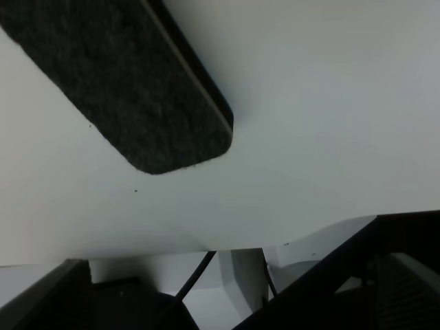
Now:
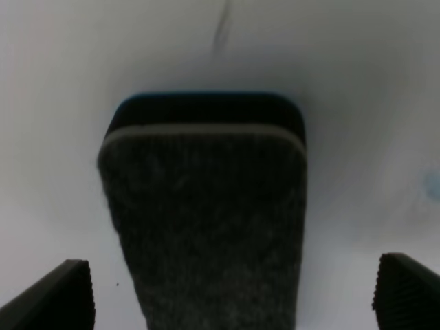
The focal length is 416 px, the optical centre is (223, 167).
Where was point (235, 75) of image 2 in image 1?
out of view
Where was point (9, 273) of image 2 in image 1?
[17, 186]
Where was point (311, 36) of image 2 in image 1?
out of view
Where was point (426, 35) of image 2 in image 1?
out of view
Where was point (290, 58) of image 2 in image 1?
out of view
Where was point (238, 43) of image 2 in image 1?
out of view
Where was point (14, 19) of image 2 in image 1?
out of view
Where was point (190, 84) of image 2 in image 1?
out of view
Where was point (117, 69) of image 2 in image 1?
out of view
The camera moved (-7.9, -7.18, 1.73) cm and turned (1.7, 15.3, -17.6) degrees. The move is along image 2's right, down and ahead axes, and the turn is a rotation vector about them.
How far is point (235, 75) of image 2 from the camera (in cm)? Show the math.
Same point in image 1: out of view, so can't triangulate
Estimated depth ≈ 10.8 cm
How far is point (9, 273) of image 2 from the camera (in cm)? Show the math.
Same point in image 1: (17, 186)
Lens distortion: small
Without the rotation = (17, 186) rotated by (-1.7, -15.3, 17.6) degrees = (-142, 108)
Parallax in y = 108 - 273 = -165 px
Pixels from centre = 108 - 167 = -59 px
Depth = (focal length · move down - pixels from centre · move ahead) / parallax = (416 · (-7.18) - (-59) · 1.73) / (-165) = (-2986.88 - (-102.07)) / (-165) = -2884.81 / (-165) = 17.5 cm
